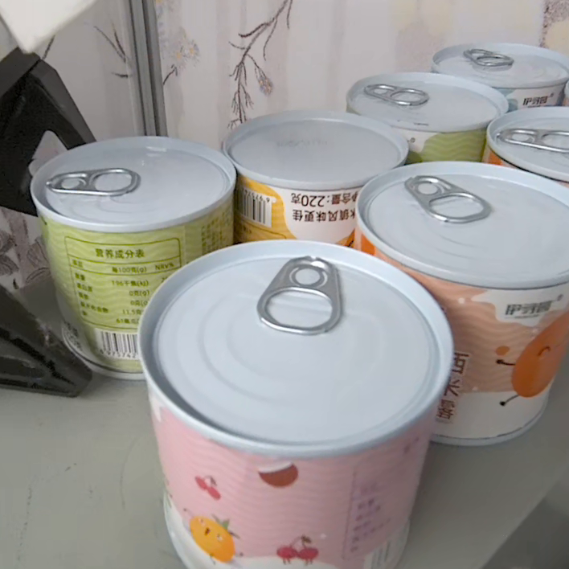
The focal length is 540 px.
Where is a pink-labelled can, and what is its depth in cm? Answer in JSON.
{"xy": [294, 339], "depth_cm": 13.5}
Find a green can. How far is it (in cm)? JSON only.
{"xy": [133, 198], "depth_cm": 18.8}
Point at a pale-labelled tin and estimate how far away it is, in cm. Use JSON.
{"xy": [503, 242], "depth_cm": 16.7}
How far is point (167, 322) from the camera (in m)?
0.140
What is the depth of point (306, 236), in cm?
20.3
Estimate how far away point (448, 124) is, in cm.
24.0
